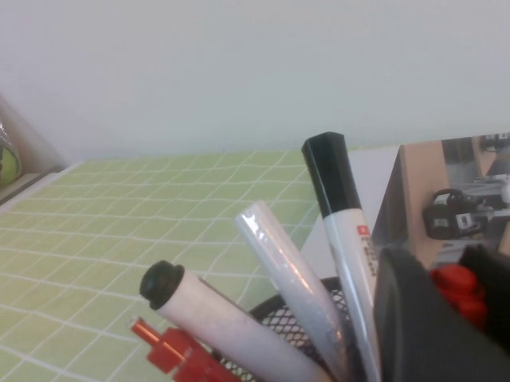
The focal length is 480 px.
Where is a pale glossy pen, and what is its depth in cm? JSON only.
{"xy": [279, 263], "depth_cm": 14.6}
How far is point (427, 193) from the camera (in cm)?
37.0
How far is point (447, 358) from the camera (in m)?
0.067
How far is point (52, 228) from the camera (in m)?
0.608
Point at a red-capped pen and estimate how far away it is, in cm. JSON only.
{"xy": [453, 289], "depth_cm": 9.1}
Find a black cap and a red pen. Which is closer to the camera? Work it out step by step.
Black cap: at (339, 208), depth: about 16.3 cm
Red pen: at (175, 350), depth: about 13.3 cm
Depths: 13.3 < 16.3
Closer to the camera: red pen
